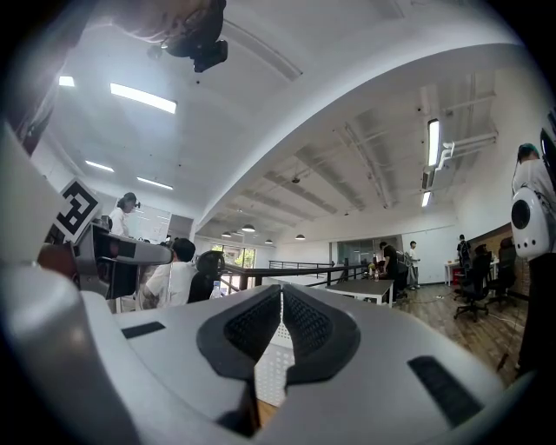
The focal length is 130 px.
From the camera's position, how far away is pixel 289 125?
3.481ft

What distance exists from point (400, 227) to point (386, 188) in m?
2.125

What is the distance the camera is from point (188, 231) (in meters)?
4.524

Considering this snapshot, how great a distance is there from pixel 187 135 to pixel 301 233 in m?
6.712

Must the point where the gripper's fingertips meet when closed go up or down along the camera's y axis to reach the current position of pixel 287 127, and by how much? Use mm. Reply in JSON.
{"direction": "up", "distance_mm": 930}

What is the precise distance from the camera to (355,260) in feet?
18.618

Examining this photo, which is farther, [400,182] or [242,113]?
[400,182]

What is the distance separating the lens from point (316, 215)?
7265mm

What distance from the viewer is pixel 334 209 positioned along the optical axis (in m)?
6.389

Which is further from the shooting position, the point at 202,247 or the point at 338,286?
the point at 202,247

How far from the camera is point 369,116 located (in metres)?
1.736

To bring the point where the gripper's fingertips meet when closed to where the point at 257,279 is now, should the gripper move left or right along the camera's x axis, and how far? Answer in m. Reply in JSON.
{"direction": "left", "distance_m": 0.229}

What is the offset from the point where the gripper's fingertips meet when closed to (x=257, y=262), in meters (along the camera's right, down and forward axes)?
(-1.294, 2.299, 6.717)

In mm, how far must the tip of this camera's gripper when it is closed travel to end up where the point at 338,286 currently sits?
2212

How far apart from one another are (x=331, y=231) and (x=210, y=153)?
6148 millimetres

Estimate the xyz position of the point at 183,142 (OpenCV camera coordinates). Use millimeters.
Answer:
(-2593, -2034, 2689)

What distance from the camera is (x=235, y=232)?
6660 millimetres

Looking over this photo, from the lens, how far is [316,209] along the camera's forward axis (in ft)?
21.421

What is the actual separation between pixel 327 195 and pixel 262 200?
2.715 m

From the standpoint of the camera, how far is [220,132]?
2.504 m

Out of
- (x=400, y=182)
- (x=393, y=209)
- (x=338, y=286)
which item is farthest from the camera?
(x=393, y=209)

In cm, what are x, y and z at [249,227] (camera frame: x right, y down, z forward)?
(-124.3, 30.0, 501.0)

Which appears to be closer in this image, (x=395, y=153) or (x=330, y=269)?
(x=330, y=269)

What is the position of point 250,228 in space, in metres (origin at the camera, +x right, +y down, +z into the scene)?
(-1.210, 0.334, 5.015)

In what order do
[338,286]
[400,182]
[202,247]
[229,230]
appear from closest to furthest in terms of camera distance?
[338,286], [400,182], [202,247], [229,230]

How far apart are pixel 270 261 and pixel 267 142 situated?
6770mm

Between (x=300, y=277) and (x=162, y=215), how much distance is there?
284.25 inches
